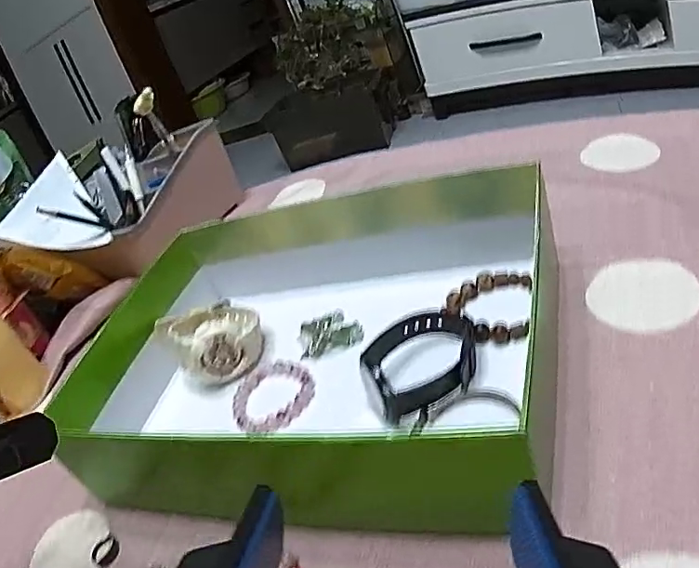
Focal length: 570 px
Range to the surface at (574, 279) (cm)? Around 34.1 cm.
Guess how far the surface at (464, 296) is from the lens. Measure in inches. Around 14.0 in.
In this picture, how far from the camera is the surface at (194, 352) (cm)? Around 35.9 cm.
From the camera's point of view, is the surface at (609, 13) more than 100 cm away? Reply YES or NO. YES.
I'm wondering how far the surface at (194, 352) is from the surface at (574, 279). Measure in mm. Around 247 mm.
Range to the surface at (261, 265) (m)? Around 0.435 m.
